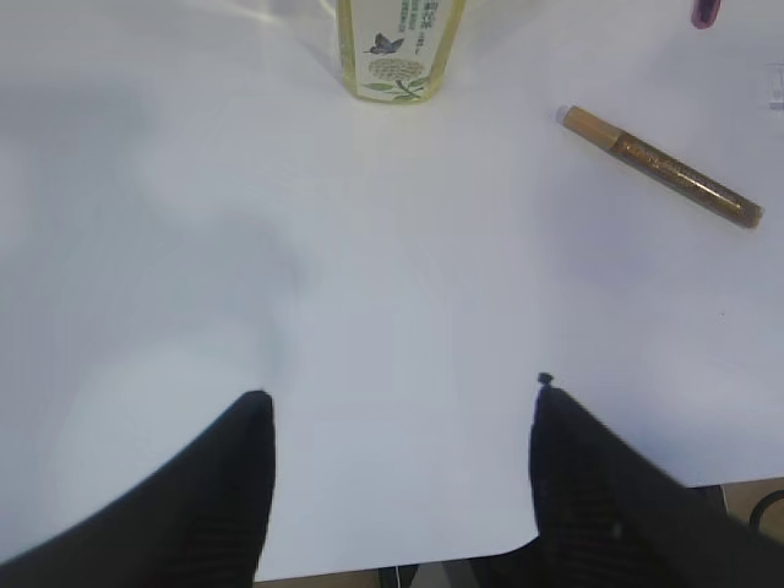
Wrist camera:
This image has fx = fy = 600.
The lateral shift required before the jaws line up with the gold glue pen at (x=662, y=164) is 154 mm to the right.
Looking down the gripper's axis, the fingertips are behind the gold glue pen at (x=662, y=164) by 256 mm.
